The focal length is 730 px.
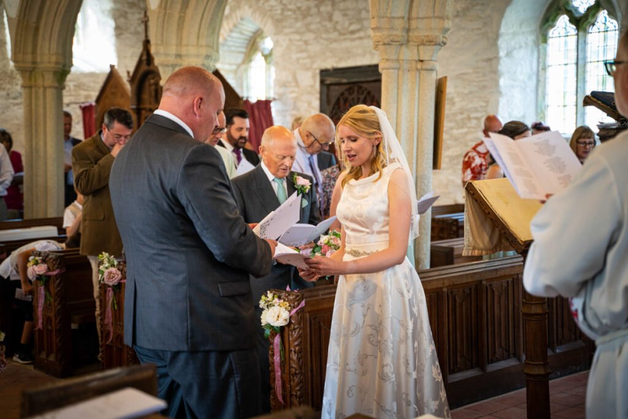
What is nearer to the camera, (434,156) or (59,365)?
(59,365)

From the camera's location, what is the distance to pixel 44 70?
385 inches

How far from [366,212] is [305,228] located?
31 cm

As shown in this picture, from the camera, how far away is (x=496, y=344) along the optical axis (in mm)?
4941

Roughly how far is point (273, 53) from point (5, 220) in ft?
22.2

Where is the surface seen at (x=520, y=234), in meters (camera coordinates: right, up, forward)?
(0.88, -0.10, 3.09)

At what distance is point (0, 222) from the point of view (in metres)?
7.56

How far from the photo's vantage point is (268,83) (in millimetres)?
14562

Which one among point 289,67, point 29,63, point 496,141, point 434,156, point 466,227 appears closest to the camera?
point 496,141

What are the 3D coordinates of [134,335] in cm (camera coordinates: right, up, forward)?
(-71, -50, 287)

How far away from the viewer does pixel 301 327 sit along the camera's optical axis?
384cm

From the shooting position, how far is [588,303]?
1.97m

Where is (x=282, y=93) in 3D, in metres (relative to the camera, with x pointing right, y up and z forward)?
(-0.59, 2.15, 13.49)

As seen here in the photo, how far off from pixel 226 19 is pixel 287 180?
33.9 ft

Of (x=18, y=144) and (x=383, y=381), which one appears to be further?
(x=18, y=144)

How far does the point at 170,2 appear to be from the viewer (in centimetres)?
863

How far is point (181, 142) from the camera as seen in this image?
8.84 feet

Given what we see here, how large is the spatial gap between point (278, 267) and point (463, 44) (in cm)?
796

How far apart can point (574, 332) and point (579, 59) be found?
6.75 m

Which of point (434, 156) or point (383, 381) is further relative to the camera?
point (434, 156)

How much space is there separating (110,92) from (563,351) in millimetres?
9768

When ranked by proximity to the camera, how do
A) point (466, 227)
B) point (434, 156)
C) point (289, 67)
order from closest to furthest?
1. point (466, 227)
2. point (434, 156)
3. point (289, 67)

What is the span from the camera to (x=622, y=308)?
190 cm
